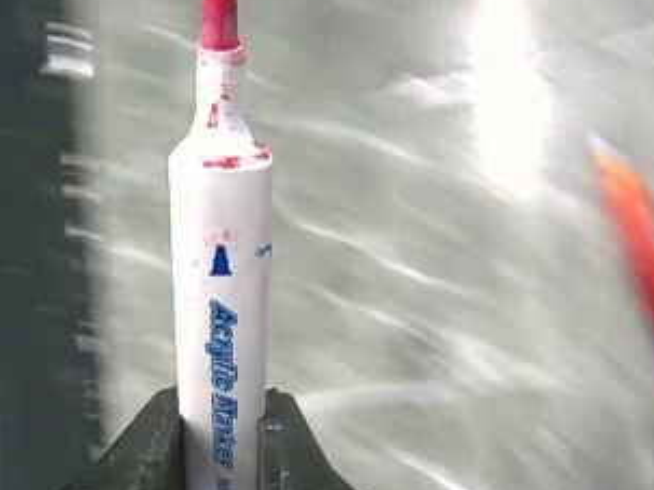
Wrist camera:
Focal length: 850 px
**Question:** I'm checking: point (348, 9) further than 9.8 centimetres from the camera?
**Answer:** yes

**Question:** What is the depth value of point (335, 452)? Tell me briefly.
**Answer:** Looking through the camera, point (335, 452) is about 24.2 centimetres away.

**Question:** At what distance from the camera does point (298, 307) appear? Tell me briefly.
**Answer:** Looking through the camera, point (298, 307) is about 24.8 centimetres away.

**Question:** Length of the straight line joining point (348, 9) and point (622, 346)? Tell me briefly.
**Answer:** Taking depth into account, point (348, 9) and point (622, 346) are 11.5 centimetres apart.

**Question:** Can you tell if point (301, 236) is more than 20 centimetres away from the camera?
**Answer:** yes

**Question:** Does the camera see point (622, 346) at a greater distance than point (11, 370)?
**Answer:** no

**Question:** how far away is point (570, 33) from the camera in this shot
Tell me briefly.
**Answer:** Seen from the camera, point (570, 33) lies at a depth of 21.4 centimetres.

